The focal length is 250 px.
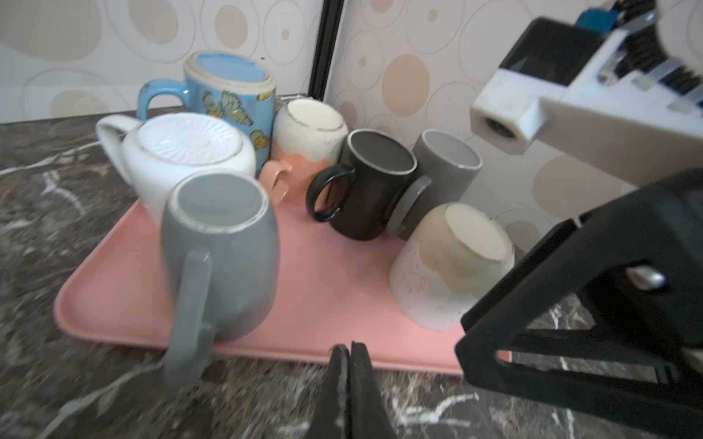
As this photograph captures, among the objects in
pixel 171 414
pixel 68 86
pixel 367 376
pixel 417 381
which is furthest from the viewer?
pixel 68 86

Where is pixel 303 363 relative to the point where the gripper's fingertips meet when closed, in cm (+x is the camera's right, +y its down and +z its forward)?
(-3.5, 5.6, 10.2)

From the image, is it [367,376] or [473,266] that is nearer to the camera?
[367,376]

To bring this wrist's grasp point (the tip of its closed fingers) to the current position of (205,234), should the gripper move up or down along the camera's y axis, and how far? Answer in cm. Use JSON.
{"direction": "up", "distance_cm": 4.4}

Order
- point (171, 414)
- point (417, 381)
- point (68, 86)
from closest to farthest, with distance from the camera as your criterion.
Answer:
point (171, 414)
point (417, 381)
point (68, 86)

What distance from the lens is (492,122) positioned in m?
0.121

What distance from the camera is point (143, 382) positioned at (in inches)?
6.33

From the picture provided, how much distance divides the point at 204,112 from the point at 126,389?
0.212m

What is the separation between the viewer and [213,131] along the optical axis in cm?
21.2

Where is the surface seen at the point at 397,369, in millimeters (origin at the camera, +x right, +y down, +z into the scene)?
(43, 122, 214)

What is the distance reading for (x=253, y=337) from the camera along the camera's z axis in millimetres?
195

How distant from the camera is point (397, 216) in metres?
0.267

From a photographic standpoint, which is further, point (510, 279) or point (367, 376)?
point (510, 279)

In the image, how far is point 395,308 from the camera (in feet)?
0.829

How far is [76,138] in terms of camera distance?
0.921ft

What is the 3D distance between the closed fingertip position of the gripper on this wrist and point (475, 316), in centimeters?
8.2

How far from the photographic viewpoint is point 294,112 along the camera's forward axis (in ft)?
0.868

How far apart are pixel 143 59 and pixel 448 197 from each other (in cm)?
45.9

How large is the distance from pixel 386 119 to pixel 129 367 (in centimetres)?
53.9

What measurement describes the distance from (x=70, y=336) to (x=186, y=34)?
40.2 cm

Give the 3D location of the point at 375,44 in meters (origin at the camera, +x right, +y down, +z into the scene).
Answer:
(0.054, -0.334, 0.501)

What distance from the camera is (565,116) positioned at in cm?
10.3

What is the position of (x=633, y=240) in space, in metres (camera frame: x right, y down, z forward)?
(0.082, 0.006, 0.071)

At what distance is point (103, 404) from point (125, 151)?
0.500 ft

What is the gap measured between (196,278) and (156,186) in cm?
8.8

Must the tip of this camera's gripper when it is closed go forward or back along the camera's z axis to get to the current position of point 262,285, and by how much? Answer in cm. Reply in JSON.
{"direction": "forward", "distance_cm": 7.5}
